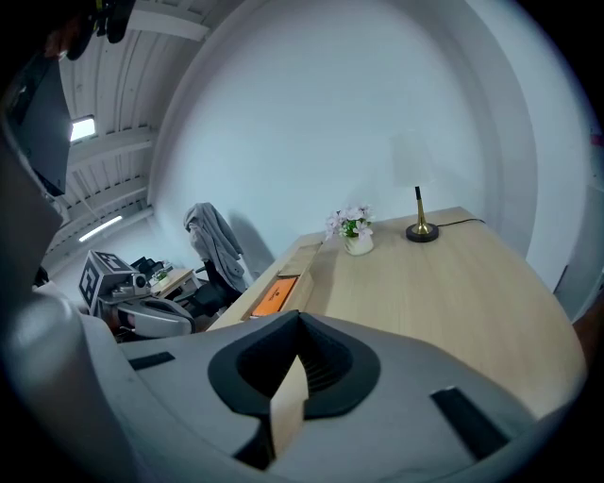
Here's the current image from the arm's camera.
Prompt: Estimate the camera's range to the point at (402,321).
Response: It's 23.4 cm away.

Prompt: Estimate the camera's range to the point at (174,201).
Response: It's 179.0 cm away.

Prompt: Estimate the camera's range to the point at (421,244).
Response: It's 40.0 cm away.

